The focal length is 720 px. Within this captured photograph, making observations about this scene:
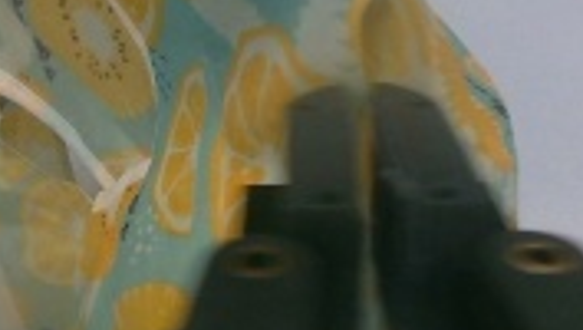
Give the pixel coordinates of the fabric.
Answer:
[90,21]

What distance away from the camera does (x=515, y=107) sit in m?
0.349

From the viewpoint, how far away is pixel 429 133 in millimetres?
94

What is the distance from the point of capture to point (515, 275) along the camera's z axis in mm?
68

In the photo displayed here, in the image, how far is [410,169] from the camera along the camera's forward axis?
86 millimetres

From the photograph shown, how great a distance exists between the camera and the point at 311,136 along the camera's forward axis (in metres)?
0.095

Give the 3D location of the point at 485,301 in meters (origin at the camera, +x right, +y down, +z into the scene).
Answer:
(0.019, 0.013, 0.070)

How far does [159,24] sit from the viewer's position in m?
0.157

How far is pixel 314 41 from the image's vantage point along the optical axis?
122 mm

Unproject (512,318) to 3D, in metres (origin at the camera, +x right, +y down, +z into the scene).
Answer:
(0.019, 0.013, 0.064)

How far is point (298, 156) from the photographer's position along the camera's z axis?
91 millimetres

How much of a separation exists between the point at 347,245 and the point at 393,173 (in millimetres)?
11
